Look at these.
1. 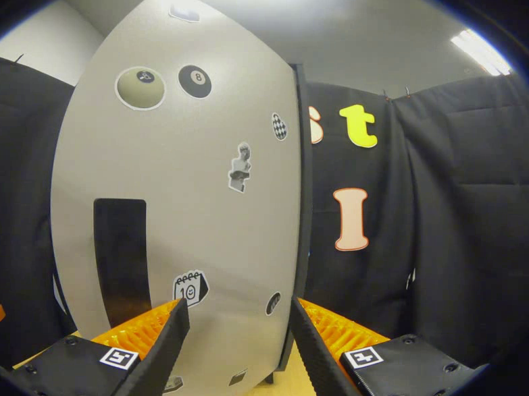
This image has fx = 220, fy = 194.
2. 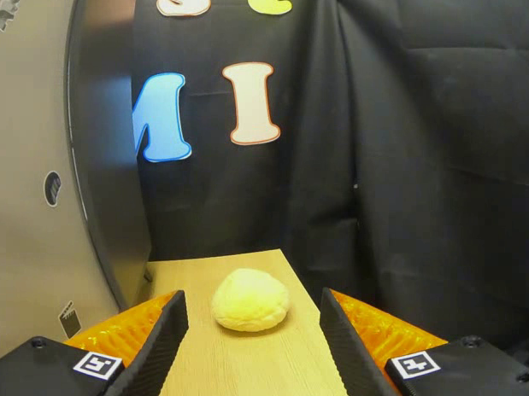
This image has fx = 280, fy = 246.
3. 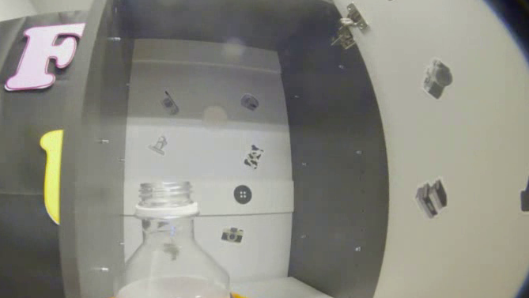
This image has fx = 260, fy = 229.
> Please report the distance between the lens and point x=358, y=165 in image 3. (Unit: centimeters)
38.1 centimeters
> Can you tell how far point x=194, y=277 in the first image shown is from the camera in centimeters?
17.4 centimeters
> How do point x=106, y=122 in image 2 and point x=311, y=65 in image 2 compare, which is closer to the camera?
point x=106, y=122 in image 2
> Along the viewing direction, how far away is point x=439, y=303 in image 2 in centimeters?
68.3 centimeters
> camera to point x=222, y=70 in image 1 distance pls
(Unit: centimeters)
20.8 centimeters
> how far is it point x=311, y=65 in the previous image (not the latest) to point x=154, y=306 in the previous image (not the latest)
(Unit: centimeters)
92.6 centimeters
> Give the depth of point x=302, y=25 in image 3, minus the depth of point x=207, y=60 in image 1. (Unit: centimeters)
30.2 centimeters
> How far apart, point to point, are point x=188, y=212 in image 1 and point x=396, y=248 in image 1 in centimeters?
97.8 centimeters
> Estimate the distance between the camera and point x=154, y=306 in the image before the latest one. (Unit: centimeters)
12.4 centimeters
